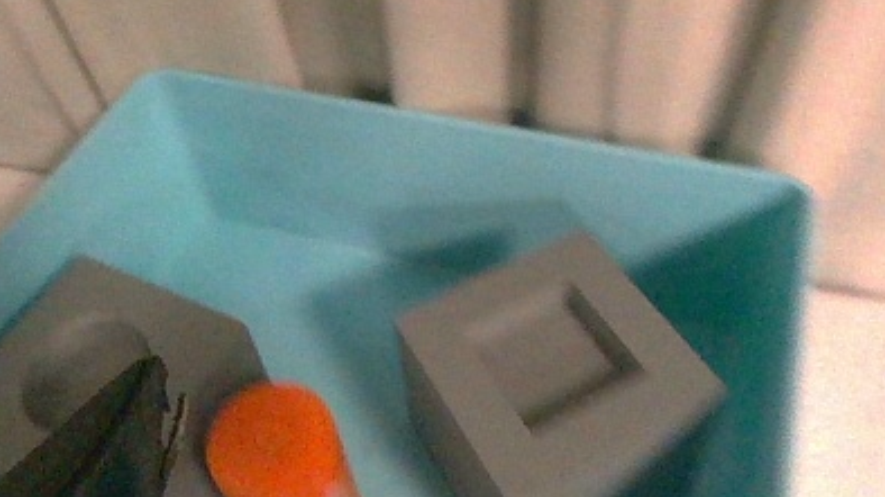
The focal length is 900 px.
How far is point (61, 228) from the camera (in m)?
0.397
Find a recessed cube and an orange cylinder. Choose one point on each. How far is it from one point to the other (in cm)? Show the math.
Recessed cube: pixel (551, 385), depth: about 31.8 cm
Orange cylinder: pixel (277, 464), depth: about 29.9 cm
Offset across the image: about 9.7 cm
Depth offset = 31.8 - 29.9 = 1.9 cm
Total distance = sqrt(offset across the image^2 + depth offset^2) = sqrt(9.7^2 + 1.9^2) = 9.9 cm
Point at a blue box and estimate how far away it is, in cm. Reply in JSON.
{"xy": [302, 212], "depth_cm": 46.7}
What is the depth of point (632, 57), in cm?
35.2
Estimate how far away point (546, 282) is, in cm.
34.3
